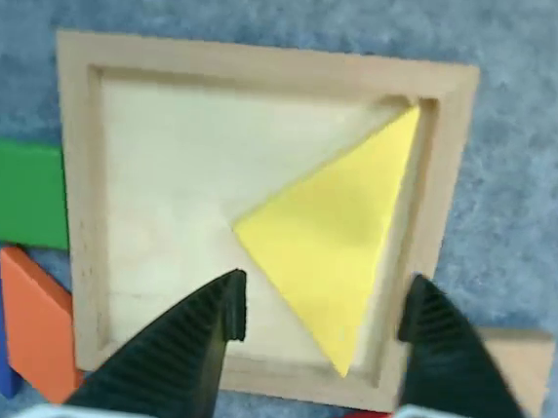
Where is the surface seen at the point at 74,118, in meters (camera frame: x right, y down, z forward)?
(-0.063, -0.028, 0.135)

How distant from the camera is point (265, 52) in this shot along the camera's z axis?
127mm

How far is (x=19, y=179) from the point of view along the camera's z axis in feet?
0.462

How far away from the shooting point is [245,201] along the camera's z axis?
14.6cm

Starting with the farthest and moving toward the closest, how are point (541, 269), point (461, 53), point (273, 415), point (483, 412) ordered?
point (273, 415) > point (541, 269) > point (461, 53) > point (483, 412)

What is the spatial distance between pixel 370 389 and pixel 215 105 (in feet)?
0.366

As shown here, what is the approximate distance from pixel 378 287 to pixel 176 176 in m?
0.078

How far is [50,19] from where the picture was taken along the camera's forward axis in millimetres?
133

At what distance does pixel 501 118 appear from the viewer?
13.4cm

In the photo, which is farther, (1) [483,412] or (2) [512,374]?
(2) [512,374]

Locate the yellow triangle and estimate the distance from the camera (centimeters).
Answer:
(345, 230), 14.0 centimeters

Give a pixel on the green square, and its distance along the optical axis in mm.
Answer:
[12, 193], 143 mm

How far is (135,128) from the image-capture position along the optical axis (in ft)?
0.460

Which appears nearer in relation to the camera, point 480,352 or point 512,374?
point 480,352

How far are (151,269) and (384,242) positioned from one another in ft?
0.266

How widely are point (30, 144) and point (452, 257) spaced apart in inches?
5.60

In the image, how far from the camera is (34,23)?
134 mm

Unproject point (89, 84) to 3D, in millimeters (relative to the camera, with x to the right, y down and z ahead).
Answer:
(-57, -38, 133)

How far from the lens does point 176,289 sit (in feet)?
0.519
